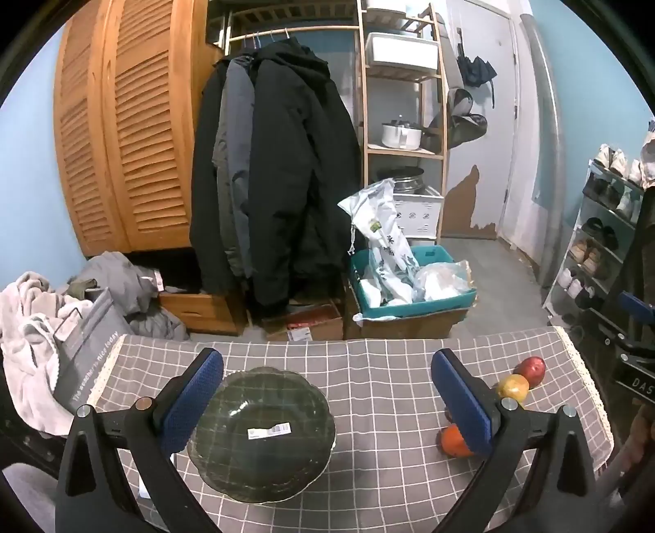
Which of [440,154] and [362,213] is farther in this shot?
[440,154]

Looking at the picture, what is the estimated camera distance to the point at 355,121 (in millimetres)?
929

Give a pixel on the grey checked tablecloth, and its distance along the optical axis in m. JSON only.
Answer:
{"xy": [369, 361], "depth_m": 0.454}

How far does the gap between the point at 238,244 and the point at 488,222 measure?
1.881 m

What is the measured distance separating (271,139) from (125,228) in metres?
0.651

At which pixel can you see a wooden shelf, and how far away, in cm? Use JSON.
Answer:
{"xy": [407, 153], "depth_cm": 74.7}

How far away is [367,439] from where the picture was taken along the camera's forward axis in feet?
1.065

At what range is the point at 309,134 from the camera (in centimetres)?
58.1

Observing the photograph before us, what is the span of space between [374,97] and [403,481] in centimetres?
123.1

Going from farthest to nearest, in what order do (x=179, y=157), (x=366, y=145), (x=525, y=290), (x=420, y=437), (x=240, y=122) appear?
(x=525, y=290) > (x=366, y=145) > (x=179, y=157) > (x=240, y=122) > (x=420, y=437)

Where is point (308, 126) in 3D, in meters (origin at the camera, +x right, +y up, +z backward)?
(-0.045, 0.393, -0.573)

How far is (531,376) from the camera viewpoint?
347mm

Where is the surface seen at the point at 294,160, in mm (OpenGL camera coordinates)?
(-77, 283, -563)

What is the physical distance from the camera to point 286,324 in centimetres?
87.2

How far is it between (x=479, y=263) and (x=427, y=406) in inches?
54.77

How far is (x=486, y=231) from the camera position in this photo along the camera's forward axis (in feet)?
5.614

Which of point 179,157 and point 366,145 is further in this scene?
point 366,145

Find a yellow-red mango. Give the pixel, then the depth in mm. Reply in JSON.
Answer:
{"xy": [513, 388], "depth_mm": 326}

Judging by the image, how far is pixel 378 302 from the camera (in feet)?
2.259

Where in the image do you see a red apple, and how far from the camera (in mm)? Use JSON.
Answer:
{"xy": [530, 369], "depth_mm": 354}

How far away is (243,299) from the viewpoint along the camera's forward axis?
987 millimetres

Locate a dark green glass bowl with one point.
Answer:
(262, 435)
